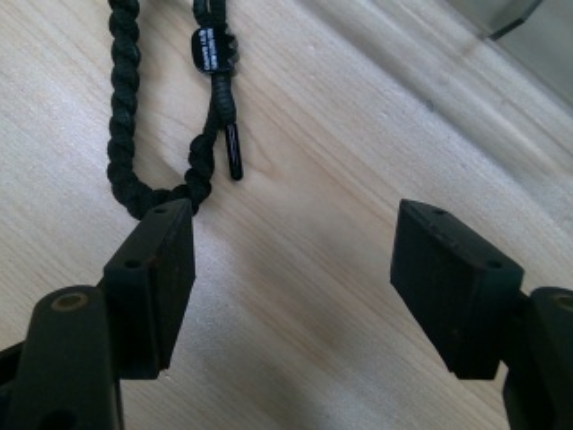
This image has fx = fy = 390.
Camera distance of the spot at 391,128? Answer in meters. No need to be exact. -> 0.13 meters
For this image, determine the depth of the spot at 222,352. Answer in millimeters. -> 137 millimeters
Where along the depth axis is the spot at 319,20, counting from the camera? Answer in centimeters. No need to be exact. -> 12 centimeters
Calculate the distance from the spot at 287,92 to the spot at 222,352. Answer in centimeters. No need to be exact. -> 9 centimeters
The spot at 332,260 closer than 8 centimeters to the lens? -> no
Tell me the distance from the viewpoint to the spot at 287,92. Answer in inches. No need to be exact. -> 5 inches
